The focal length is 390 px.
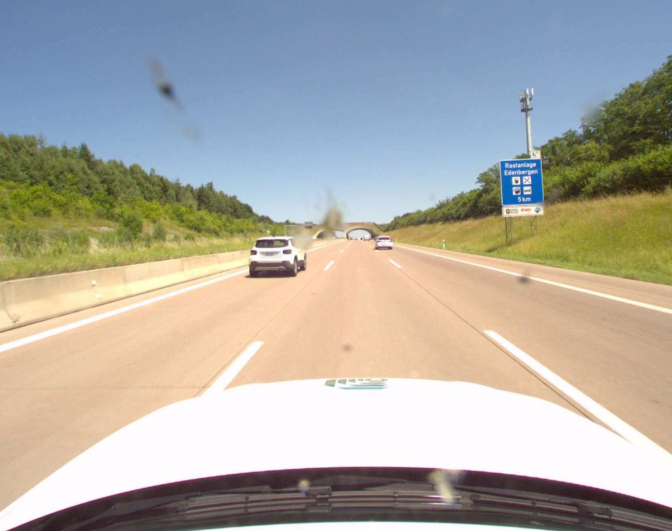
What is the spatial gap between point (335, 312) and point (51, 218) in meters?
55.8

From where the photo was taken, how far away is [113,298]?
989cm

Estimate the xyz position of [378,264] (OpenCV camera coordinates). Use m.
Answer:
(2.32, -0.11, 20.45)

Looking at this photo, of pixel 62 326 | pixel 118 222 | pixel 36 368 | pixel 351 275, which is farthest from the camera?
pixel 118 222

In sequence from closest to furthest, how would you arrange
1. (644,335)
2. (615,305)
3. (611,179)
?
(644,335) → (615,305) → (611,179)

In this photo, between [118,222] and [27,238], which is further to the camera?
[118,222]

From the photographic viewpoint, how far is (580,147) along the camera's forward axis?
69264mm

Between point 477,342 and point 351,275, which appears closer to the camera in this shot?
point 477,342

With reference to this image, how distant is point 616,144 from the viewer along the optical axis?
2193 inches

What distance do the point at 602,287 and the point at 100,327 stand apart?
11876mm

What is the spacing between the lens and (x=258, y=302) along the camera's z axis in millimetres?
9171

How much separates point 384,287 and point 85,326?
7.27m

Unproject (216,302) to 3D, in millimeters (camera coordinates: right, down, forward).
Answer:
(-2817, 830, 9422)

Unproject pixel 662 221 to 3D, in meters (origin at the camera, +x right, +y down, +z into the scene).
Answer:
(15.49, -2.07, 17.55)

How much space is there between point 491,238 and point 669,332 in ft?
111

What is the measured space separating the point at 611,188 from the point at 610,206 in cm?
746

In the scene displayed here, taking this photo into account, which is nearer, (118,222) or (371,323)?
(371,323)

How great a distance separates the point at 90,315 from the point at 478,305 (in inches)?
314

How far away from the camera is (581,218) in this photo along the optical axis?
26.0 m

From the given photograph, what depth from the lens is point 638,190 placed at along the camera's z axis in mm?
27623

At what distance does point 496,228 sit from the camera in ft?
126

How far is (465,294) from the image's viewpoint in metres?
9.64

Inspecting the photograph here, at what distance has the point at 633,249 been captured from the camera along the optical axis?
679 inches
